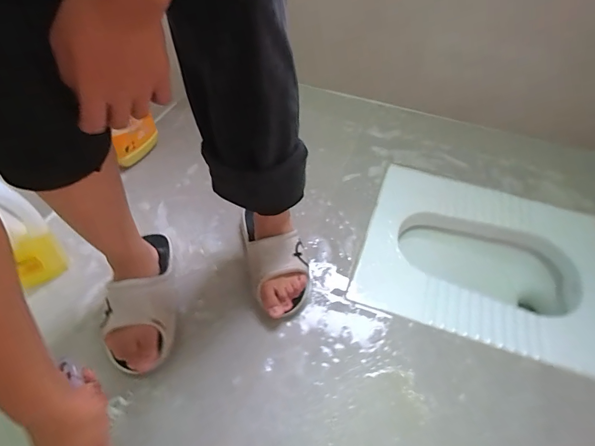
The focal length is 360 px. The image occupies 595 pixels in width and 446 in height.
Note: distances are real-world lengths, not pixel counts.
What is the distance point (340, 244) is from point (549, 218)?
55.5 centimetres

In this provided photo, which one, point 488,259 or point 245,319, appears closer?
point 245,319

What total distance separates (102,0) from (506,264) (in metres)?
0.992

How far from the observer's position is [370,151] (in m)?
1.072

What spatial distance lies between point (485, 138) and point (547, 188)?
0.232 m

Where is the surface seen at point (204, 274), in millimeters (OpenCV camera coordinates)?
(-197, 112, 783)

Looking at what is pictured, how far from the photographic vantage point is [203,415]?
0.599 m

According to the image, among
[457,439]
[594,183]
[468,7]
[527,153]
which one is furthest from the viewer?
[527,153]

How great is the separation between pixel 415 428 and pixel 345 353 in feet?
0.541

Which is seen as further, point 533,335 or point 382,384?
point 533,335

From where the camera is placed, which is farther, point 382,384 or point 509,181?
point 509,181

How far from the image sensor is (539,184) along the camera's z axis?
101.1 cm

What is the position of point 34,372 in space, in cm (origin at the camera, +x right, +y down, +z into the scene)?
(-22.0, 12.5, 31.5)

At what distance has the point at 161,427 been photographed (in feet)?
1.903

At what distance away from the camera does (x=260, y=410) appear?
60.7cm

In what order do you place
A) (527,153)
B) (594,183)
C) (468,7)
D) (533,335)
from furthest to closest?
(527,153), (594,183), (468,7), (533,335)

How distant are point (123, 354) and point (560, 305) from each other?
38.26 inches

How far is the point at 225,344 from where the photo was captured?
674 millimetres

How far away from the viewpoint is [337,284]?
0.794m

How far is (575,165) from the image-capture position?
979 mm

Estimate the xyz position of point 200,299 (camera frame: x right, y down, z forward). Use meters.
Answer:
(-0.194, 0.156, 0.737)

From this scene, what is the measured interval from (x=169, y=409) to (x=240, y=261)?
309 millimetres

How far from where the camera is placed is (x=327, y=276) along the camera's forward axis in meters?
0.792
